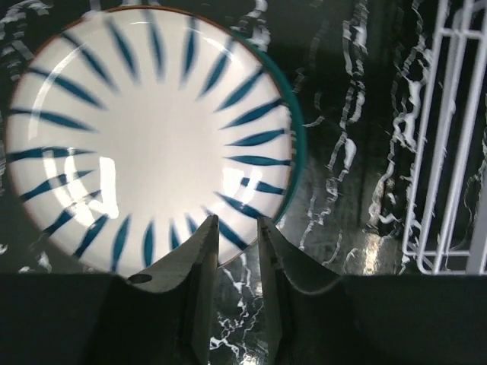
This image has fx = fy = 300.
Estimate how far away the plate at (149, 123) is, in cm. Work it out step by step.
True span ≈ 21.7 cm
Edge pixels: (6, 138), (296, 145)
Apparent span = √((296 − 6)² + (145 − 138)²) = 290 px
Distance from the camera = focal length × true span ÷ apparent span = 300 × 21.7 ÷ 290 = 22.4 cm
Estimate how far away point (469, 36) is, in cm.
26.2
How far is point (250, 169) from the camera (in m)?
0.24
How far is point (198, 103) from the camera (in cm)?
23.1
